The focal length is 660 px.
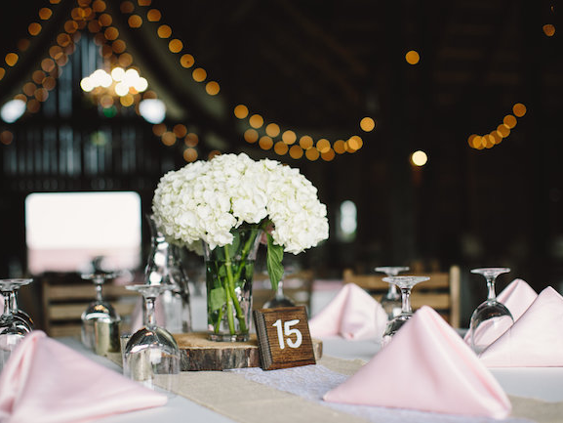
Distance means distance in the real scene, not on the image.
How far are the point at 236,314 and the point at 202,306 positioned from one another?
88.7 inches

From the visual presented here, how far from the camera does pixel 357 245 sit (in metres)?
15.8

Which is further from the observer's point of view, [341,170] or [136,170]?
[341,170]

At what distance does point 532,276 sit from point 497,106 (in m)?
5.36

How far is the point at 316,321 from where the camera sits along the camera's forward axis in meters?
2.40

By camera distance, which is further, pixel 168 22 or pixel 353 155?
pixel 353 155

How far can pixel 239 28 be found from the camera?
8.27 m

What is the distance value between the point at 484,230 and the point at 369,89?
4951mm

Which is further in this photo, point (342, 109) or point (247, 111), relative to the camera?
point (342, 109)

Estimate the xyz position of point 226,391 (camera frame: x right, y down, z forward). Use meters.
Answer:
(-0.12, 0.38, 1.39)

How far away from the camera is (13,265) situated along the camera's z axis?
1431cm

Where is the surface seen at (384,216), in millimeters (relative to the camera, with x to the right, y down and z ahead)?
(2396, 113, 15283)

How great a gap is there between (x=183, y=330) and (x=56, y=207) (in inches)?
648

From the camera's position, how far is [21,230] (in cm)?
1457

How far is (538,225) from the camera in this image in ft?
27.2

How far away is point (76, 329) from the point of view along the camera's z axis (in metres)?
3.29

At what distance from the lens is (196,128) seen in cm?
896

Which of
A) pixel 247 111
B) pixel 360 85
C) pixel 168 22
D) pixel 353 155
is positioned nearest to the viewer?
pixel 168 22

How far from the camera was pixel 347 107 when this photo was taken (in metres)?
13.3

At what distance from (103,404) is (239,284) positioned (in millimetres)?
651

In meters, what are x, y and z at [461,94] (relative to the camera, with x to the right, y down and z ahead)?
(3.41, -2.22, 12.53)

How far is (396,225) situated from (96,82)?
5607 mm

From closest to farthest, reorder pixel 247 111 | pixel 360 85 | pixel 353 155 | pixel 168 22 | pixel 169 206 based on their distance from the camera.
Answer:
pixel 169 206, pixel 168 22, pixel 247 111, pixel 360 85, pixel 353 155
